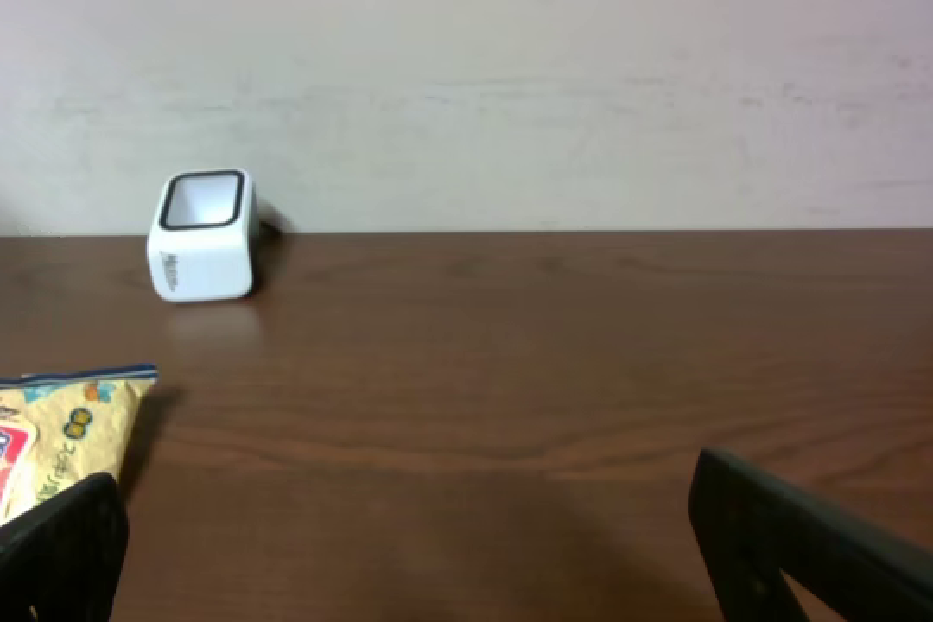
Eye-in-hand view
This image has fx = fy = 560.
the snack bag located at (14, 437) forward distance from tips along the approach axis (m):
0.169
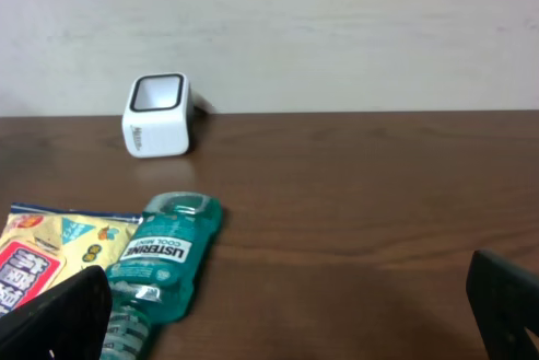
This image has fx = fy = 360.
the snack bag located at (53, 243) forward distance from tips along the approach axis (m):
0.175
